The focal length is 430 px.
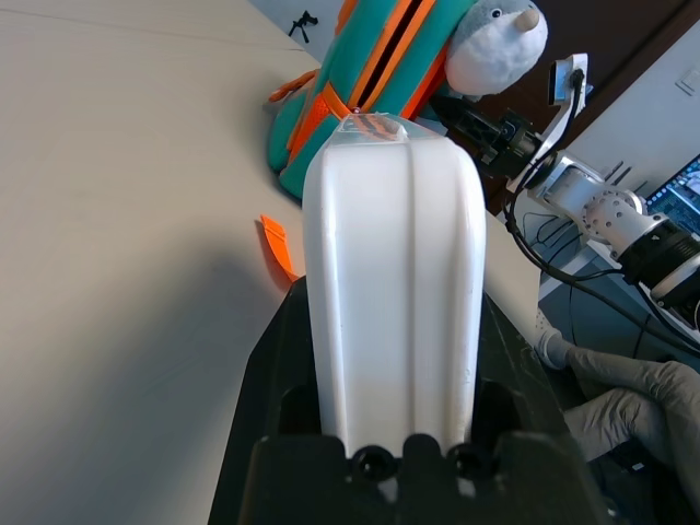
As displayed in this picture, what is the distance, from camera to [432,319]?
0.233 ft

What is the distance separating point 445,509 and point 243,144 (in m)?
0.429

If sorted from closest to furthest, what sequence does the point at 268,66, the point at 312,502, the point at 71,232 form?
the point at 312,502 < the point at 71,232 < the point at 268,66

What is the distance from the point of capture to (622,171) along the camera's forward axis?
2393 millimetres

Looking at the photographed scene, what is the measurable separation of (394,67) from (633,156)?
8.314 ft

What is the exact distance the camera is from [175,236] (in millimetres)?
299

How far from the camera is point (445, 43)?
1.128 feet

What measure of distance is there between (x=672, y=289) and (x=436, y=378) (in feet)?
1.325

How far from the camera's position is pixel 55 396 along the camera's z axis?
0.635ft

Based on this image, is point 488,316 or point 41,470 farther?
point 41,470

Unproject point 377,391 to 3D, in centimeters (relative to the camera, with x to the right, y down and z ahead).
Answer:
(0.4, 2.2, 7.4)

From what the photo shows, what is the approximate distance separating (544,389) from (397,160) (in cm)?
4.6

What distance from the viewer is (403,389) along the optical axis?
0.242 feet

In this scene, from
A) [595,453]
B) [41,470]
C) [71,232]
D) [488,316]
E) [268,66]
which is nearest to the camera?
[488,316]

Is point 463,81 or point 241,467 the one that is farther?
point 463,81

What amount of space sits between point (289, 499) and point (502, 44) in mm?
354

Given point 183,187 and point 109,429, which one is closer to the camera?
point 109,429

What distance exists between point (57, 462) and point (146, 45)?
1.396 ft

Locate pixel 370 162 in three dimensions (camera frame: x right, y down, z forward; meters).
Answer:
(0.003, -0.016, 0.066)

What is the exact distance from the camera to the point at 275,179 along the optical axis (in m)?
0.427

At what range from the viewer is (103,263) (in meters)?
0.251

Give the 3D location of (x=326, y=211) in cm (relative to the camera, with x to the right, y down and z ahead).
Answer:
(-0.4, -0.8, 6.6)

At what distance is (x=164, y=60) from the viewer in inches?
17.86
